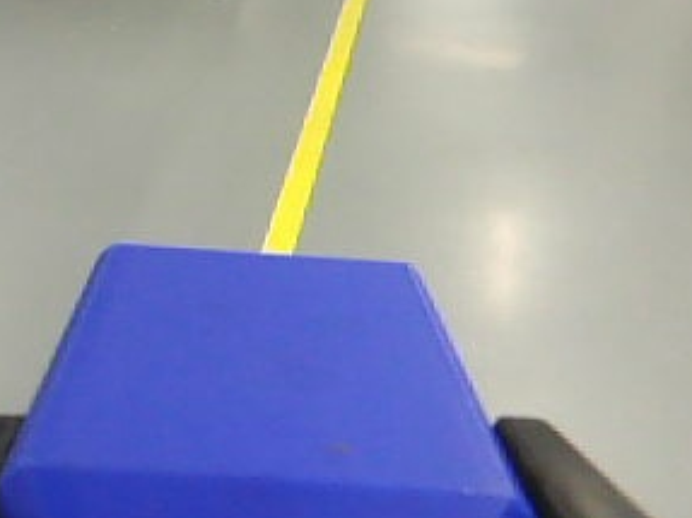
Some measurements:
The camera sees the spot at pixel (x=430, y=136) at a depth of 2.48 m.
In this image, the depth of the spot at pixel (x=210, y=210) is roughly 2.09 m.
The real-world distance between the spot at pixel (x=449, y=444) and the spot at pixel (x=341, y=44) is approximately 2.82 m.
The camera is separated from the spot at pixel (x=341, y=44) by 2.86 m.
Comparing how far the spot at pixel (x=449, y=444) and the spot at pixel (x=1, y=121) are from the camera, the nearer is the spot at pixel (x=449, y=444).
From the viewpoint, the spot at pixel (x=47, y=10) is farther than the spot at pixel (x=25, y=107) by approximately 0.44 m.
